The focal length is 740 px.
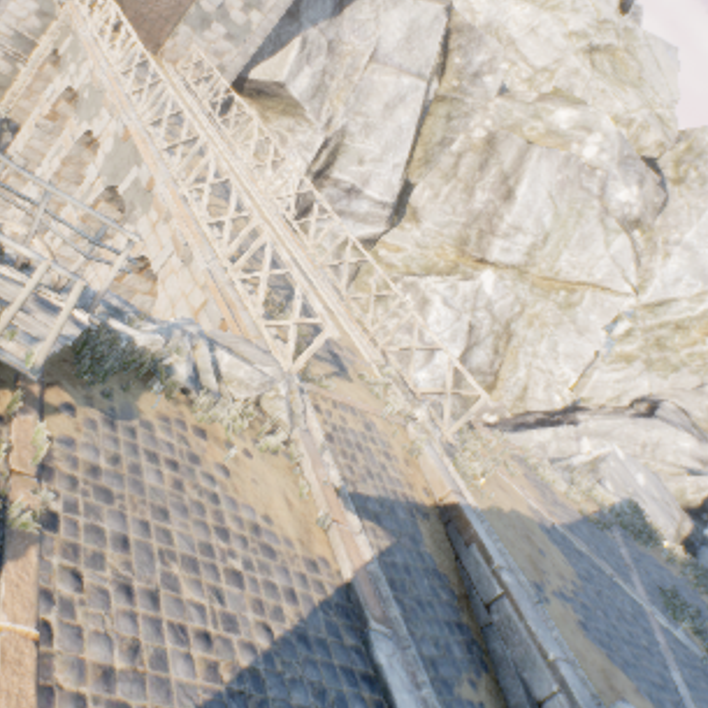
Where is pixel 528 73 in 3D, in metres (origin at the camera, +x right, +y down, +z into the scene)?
(7.40, -12.25, 31.90)

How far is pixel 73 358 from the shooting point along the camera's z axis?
7961mm

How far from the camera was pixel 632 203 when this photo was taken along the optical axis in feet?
99.7

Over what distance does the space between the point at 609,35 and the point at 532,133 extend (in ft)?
22.4

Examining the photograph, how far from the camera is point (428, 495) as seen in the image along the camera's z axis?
12931 mm

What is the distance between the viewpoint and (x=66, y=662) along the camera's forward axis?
5.29 m

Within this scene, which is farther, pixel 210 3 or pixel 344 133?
pixel 344 133

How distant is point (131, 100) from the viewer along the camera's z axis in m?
17.7

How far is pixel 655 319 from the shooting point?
29.5 meters

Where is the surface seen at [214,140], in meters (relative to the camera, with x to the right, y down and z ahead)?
(-4.11, -6.31, 20.83)

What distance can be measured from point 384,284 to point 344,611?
22.8 m

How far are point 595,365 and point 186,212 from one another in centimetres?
1918

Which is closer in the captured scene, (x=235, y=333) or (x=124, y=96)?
(x=235, y=333)

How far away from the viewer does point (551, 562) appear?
1401 cm

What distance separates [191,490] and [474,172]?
84.2 feet

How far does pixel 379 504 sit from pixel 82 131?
13534mm

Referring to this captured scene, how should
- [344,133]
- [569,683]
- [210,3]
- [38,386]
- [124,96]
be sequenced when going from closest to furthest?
1. [38,386]
2. [569,683]
3. [124,96]
4. [210,3]
5. [344,133]

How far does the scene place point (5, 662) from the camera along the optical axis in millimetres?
4879

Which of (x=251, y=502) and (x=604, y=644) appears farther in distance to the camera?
(x=604, y=644)

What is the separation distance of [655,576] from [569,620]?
6.45 meters

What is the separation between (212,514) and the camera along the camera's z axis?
307 inches

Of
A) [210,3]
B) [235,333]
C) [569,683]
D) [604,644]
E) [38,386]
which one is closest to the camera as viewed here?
[38,386]

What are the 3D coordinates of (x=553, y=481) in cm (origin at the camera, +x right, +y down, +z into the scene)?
(434, 271, 1787)
